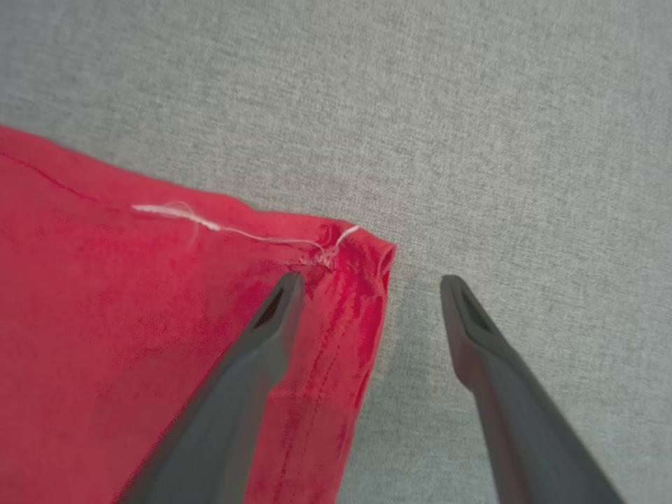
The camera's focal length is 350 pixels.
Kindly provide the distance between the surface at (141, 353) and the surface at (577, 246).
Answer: 0.159 m
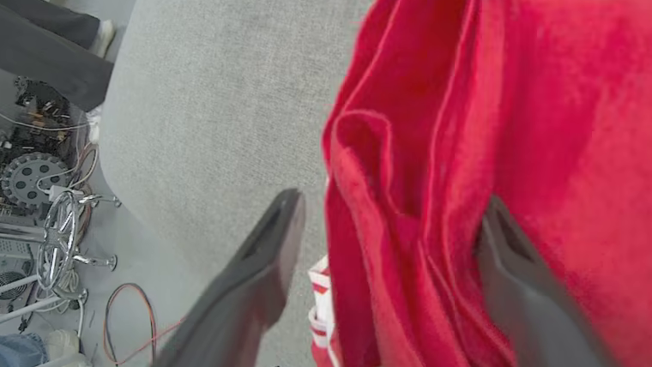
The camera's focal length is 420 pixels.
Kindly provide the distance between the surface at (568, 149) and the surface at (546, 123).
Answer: 0.009 m
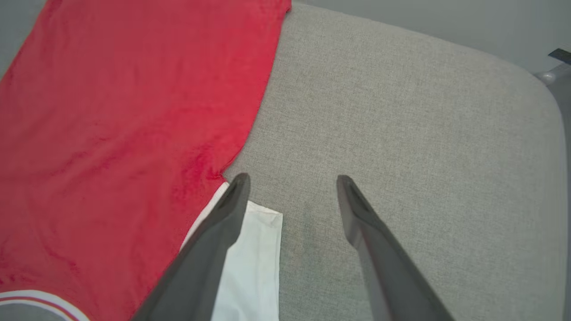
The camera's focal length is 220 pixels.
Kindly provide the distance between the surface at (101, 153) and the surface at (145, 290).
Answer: 0.140 m
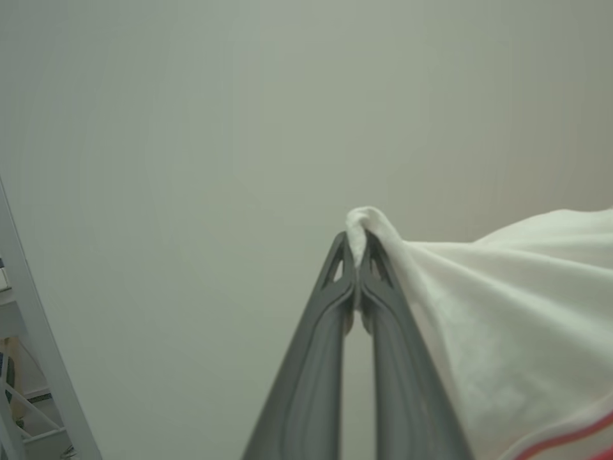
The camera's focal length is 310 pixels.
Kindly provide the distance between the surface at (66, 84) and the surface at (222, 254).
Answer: 0.173 m
